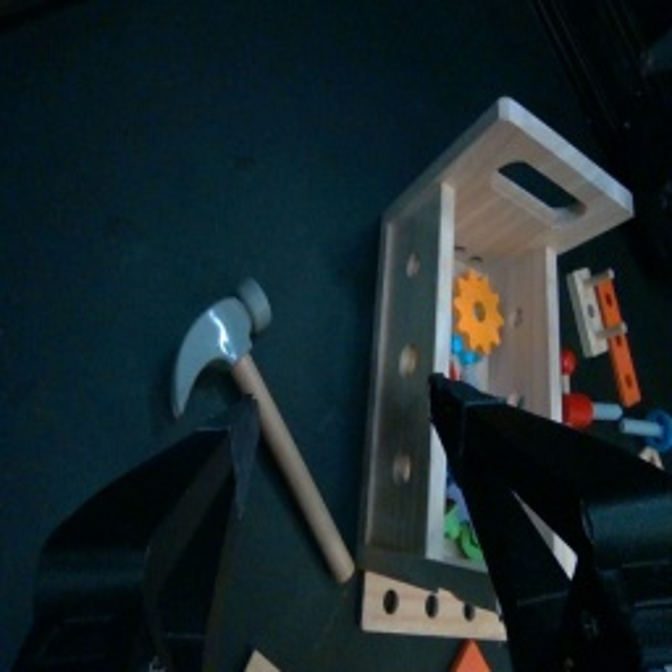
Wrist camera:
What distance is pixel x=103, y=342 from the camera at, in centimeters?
I'd estimate 23.3 centimeters.
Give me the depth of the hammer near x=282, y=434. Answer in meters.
0.255 meters or so.
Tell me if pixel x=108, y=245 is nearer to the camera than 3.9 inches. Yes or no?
no
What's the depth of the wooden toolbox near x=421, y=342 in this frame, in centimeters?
Maybe 26.4 centimeters.
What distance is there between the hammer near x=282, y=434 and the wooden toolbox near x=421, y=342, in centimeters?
My estimate is 9.8 centimeters.
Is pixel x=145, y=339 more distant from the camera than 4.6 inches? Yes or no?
yes
